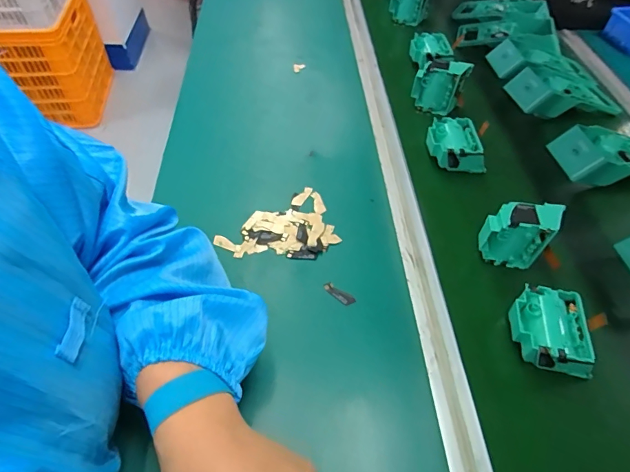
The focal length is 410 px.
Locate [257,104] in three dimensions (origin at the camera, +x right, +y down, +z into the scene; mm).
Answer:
(-97, -221, 696)

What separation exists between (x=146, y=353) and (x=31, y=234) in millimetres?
105

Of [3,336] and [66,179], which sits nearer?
[3,336]

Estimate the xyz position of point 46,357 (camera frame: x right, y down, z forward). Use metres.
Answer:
(-0.150, 0.068, 0.232)

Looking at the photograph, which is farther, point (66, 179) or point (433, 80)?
point (433, 80)

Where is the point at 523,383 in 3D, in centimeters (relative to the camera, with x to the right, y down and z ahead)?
(21.0, 14.8, 41.0)

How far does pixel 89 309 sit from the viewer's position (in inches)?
10.62

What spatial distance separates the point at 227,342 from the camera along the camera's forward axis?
1.047ft

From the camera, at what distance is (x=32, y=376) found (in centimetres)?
22.2

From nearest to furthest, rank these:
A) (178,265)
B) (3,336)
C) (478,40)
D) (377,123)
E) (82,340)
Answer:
(3,336) < (82,340) < (178,265) < (377,123) < (478,40)

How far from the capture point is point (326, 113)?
64.8cm

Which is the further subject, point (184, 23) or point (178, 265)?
point (184, 23)

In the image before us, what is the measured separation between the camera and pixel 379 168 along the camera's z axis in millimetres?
568

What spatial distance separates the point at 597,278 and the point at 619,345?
80 millimetres

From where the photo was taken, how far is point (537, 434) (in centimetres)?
38.2

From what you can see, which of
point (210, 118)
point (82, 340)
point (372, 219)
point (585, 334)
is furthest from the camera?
point (210, 118)

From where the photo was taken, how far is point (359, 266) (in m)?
0.47

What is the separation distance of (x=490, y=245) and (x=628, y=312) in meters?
0.16

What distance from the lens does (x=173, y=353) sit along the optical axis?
0.948ft

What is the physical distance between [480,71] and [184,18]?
7.407ft

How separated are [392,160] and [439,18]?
1.740 feet

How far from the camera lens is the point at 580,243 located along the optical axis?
0.51 metres

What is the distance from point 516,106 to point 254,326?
1.917ft
